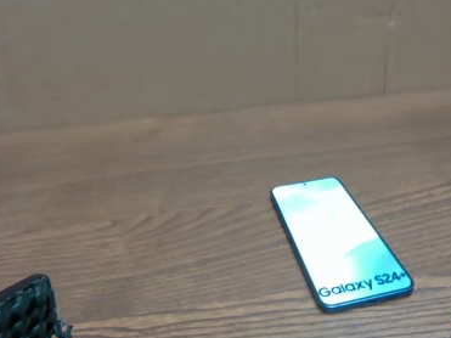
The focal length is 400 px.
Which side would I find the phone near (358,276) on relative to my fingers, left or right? right
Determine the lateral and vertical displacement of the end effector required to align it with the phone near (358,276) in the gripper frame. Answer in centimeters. right 8.6, down 14.2
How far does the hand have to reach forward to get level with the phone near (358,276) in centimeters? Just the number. 16.1
